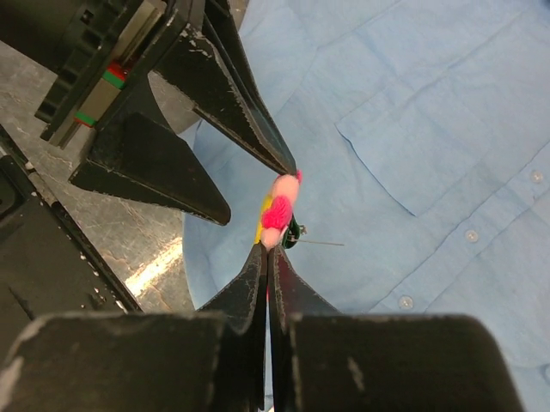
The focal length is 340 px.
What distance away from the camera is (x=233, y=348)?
0.043 metres

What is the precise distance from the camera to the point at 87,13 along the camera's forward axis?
12.5 cm

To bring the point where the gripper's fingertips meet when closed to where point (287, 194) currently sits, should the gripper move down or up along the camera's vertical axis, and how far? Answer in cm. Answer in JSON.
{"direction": "up", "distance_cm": 2.7}

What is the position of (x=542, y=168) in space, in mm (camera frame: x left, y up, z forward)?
(-259, 37, 320)

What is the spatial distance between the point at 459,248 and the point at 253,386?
289 mm

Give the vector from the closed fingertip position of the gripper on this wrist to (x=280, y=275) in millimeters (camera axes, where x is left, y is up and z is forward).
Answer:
(-4, -1, -43)

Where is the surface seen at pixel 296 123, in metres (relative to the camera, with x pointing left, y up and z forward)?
(-0.021, 0.077, 0.308)

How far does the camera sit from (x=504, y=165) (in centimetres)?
32.0

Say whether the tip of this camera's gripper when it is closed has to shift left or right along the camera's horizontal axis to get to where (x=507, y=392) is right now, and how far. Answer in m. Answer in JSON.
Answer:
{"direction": "right", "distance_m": 0.023}

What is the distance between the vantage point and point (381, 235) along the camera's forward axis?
0.295 metres

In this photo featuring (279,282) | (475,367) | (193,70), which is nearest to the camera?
(475,367)

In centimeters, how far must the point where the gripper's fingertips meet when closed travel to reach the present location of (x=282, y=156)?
4.7

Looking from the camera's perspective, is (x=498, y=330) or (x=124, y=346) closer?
(x=124, y=346)

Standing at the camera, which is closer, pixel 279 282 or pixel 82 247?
pixel 279 282

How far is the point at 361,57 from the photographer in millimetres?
338

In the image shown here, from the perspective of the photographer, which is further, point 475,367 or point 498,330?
point 498,330

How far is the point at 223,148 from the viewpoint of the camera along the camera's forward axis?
0.304 meters

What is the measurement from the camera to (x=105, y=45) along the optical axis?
0.382 ft

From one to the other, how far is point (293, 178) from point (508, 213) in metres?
0.251

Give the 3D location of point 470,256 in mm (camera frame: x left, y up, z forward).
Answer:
(-175, -44, 296)

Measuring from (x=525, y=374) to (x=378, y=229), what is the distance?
16.3 cm

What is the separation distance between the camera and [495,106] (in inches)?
13.27

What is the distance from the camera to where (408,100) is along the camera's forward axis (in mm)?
332

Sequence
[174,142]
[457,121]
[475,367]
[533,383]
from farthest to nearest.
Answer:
[457,121] > [533,383] > [174,142] > [475,367]

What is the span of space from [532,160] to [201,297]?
1.097ft

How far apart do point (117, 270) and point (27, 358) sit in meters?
0.280

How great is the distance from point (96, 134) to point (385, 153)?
25.0 centimetres
